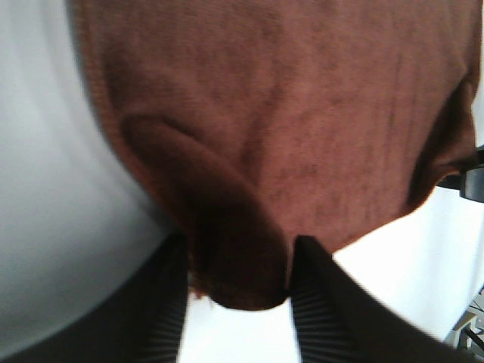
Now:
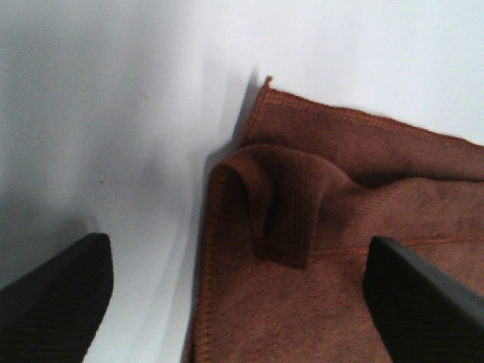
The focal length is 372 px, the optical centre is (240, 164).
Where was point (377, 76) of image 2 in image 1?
out of view
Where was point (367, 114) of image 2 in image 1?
out of view
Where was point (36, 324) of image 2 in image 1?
on the gripper
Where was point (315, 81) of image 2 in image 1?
out of view
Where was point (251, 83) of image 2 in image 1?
out of view
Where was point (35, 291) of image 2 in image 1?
on the gripper
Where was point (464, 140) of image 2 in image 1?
out of view
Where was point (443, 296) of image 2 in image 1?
on the gripper
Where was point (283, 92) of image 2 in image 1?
out of view
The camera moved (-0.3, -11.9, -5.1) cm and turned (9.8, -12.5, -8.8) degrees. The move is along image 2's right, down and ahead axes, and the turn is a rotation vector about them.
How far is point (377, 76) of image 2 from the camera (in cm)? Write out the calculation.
Match in image 1: out of view, so can't triangulate
Depth ≈ 17.8 cm
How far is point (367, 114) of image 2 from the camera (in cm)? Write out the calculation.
Match in image 1: out of view, so can't triangulate
Depth ≈ 17.5 cm
